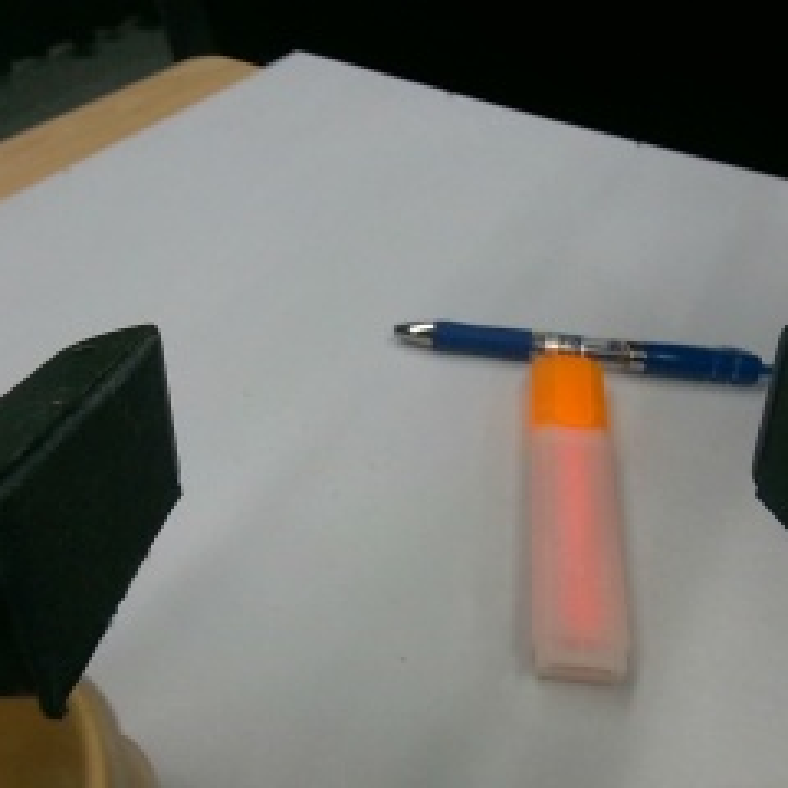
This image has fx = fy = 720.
If the arm picks up the blue pen at <720, 366> and sets it down on the orange highlighter at <579, 618>, is its sideways motion in the image leftward?
Answer: yes
Rotating the image by a full turn, which half holds the orange highlighter at <579, 618>, right or left?
Answer: right
Suppose a sheet of paper hides the photo's left half. Would most of the blue pen at <720, 366> be hidden?
Answer: no
